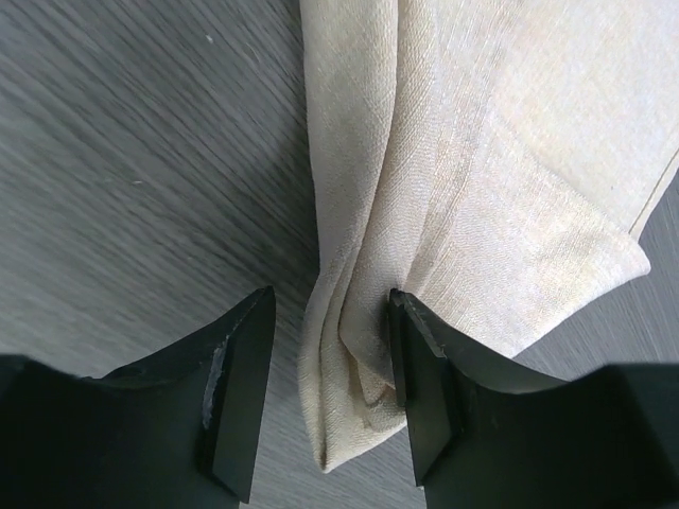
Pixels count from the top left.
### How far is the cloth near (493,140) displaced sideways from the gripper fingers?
Right: 7.1 cm

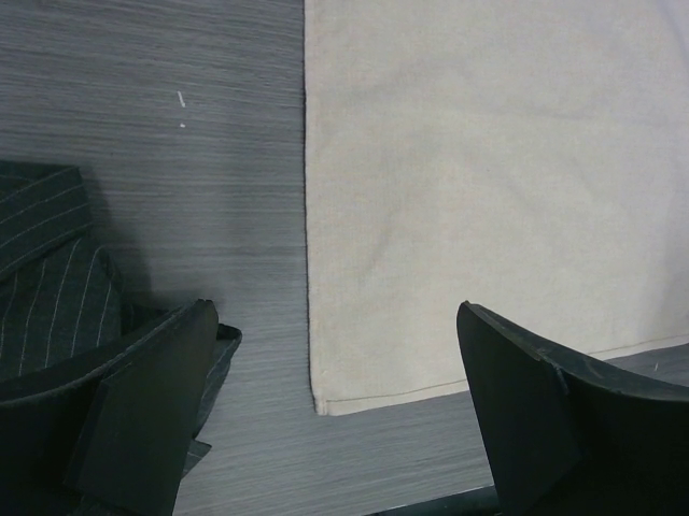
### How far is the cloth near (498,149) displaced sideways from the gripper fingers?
Right: 14.4 cm

